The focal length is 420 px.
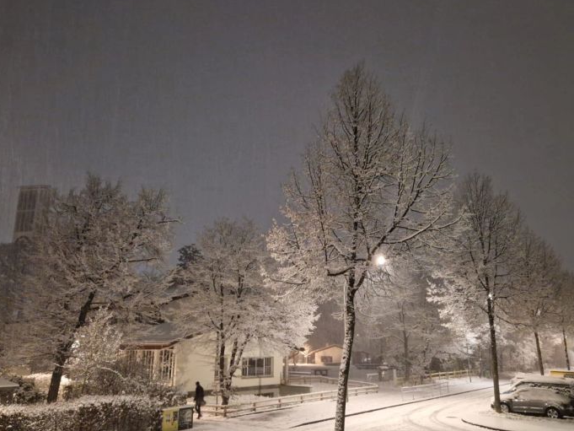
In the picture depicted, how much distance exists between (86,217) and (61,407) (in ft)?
29.9

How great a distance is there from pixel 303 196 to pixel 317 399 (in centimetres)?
1939

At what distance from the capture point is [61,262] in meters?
19.4

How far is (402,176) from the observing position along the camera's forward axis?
13.3 meters

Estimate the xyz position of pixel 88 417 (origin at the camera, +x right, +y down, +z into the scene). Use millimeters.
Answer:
(-7315, 7417, 15404)

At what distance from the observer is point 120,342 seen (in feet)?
61.7

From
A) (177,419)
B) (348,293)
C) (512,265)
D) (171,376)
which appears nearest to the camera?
(348,293)

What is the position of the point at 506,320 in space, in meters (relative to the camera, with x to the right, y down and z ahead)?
(12.22, 5.79, 22.89)

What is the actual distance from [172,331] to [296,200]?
19566 mm

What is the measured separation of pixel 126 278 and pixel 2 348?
10.4 meters

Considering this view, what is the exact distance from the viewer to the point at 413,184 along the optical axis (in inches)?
525

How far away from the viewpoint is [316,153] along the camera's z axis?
1440 cm

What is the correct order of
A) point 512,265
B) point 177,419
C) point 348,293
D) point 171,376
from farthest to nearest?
1. point 171,376
2. point 512,265
3. point 177,419
4. point 348,293

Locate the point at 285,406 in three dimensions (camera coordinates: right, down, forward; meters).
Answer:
(-0.08, 11.63, 25.26)

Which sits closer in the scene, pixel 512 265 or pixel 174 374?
pixel 512 265

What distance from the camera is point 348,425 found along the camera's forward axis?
19.3m

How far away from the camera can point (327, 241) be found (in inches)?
522

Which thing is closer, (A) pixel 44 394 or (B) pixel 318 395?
(A) pixel 44 394

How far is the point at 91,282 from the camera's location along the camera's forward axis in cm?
1959

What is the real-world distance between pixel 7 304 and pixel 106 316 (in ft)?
69.3

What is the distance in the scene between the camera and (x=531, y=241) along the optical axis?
3090cm

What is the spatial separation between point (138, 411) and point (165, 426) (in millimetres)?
1541
